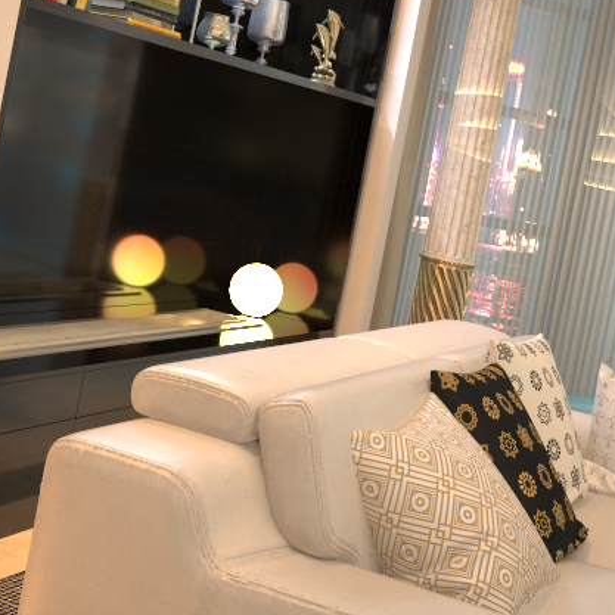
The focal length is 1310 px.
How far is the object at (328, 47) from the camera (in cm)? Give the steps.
Endpoints: (330, 10), (320, 82)
True size: about 28.4 cm
Apparent size = sqrt((330 - 320)^2 + (82 - 10)^2) = 73 px
Distance from the camera = focal length * true size / apparent size = 1310 * 28.4 / 73 = 509.6 cm
